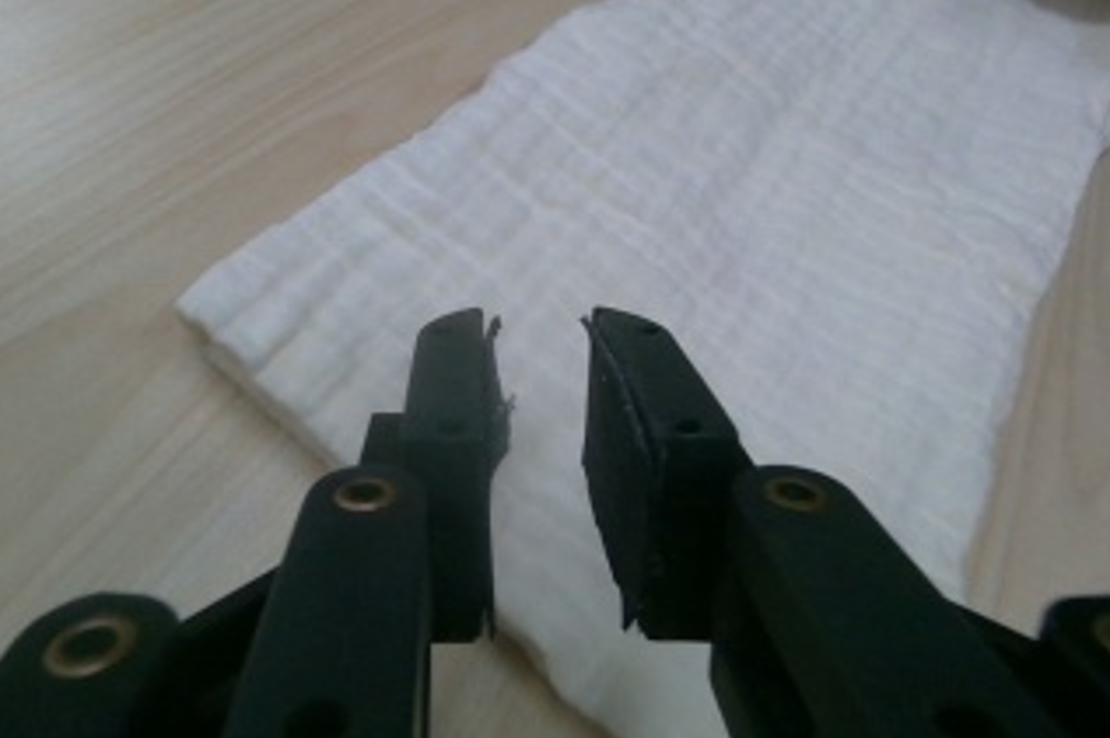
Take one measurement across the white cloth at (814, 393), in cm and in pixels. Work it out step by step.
Physical size ≈ 18.0 cm
Opposite edges: (553, 26), (957, 593)
Size in the image = √((957 − 553)² + (593 − 26)²) = 696 px
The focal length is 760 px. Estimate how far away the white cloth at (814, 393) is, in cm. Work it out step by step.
Distance from the camera = focal length × physical size ÷ size in the image = 760 × 18.0 ÷ 696 = 19.7 cm
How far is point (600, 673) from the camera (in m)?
0.128
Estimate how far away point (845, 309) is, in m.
0.185
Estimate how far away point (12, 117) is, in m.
0.184
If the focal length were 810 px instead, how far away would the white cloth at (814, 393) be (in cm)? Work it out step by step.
Distance from the camera = focal length × physical size ÷ size in the image = 810 × 18.0 ÷ 696 = 20.9 cm
